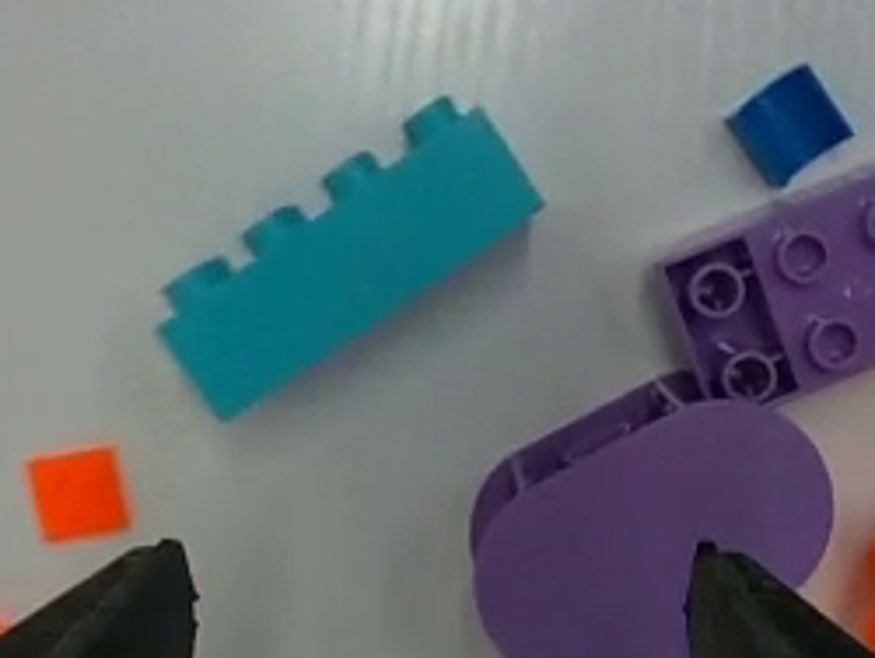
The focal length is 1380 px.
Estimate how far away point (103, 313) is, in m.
0.249
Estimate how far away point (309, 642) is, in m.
0.262
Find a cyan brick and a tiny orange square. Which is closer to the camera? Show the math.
Cyan brick: at (351, 257), depth ≈ 21.9 cm
Tiny orange square: at (78, 495), depth ≈ 25.4 cm
Depths: 21.9 < 25.4
Answer: cyan brick
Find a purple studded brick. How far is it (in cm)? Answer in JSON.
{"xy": [862, 267], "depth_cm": 23.4}
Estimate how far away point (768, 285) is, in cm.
23.4
